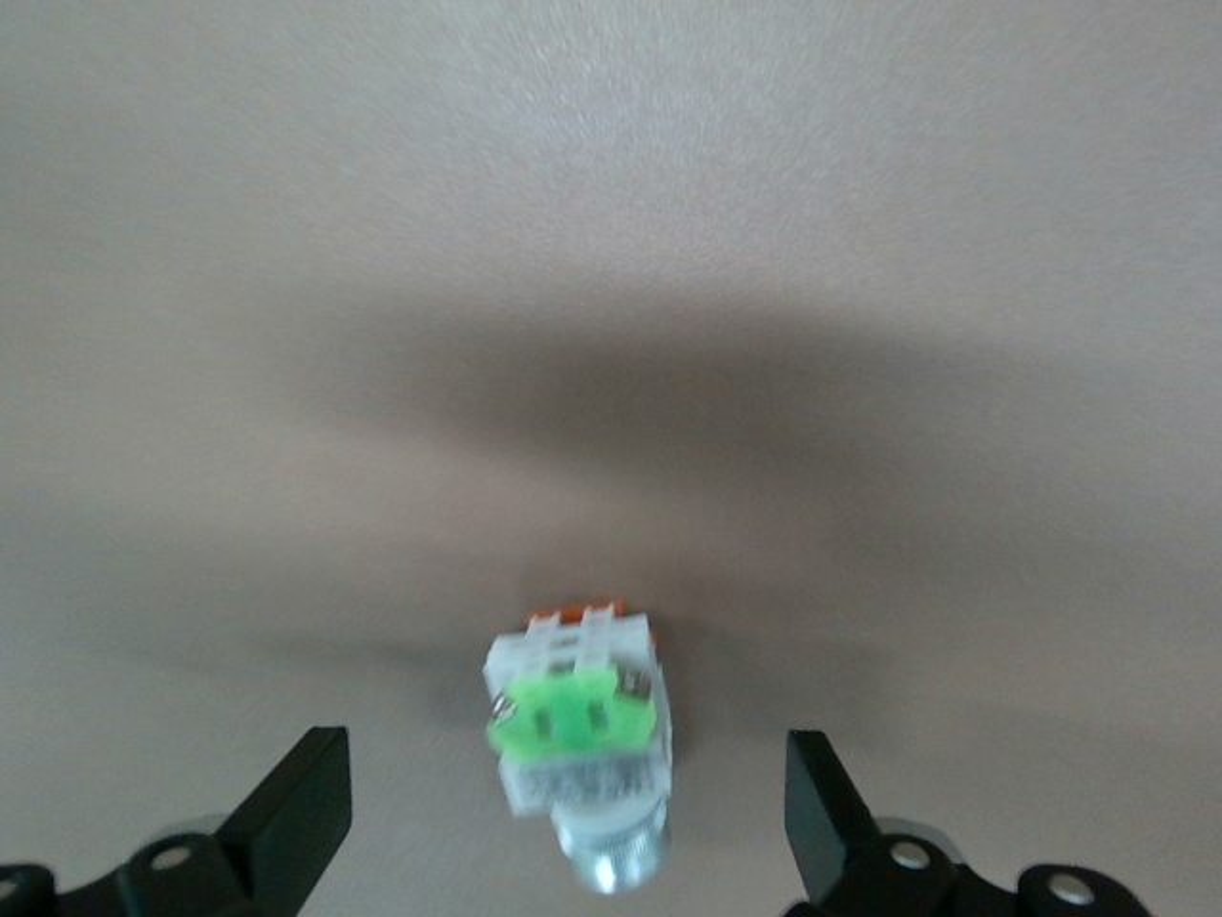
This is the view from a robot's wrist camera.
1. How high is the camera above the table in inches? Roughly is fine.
approx. 6 inches
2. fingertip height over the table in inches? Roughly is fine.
approx. 1 inch
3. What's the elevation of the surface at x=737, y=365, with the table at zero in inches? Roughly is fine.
approx. 0 inches
